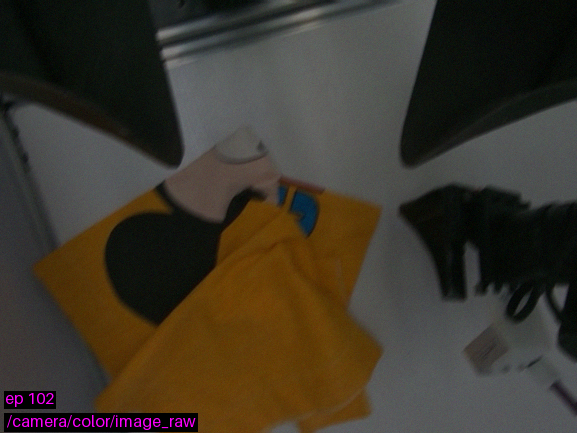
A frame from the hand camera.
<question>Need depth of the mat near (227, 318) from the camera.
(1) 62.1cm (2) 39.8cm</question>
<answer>(2) 39.8cm</answer>
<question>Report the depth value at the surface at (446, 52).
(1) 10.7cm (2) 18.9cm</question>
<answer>(1) 10.7cm</answer>
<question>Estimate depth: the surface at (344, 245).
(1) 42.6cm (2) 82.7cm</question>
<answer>(1) 42.6cm</answer>
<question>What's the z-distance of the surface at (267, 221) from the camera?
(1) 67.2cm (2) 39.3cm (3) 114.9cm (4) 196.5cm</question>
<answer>(2) 39.3cm</answer>
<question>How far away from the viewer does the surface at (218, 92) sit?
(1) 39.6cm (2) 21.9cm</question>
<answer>(1) 39.6cm</answer>
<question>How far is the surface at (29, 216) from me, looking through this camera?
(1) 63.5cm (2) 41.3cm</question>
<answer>(2) 41.3cm</answer>
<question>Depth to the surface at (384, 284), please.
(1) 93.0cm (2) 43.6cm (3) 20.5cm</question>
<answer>(2) 43.6cm</answer>
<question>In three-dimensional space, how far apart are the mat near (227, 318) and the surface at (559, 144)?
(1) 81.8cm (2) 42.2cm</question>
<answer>(2) 42.2cm</answer>
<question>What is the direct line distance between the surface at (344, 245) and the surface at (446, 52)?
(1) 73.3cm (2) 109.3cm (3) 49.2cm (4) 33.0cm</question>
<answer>(4) 33.0cm</answer>
